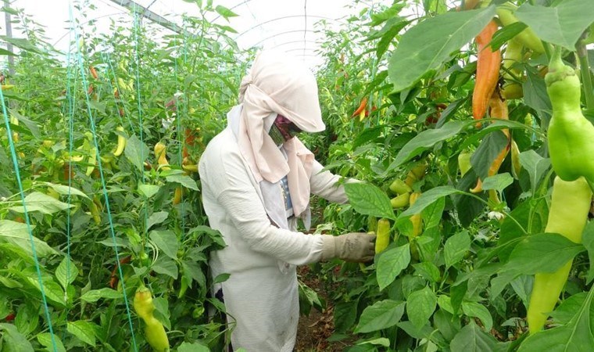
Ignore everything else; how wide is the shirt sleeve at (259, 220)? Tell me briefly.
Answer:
Close to 0.14 meters.
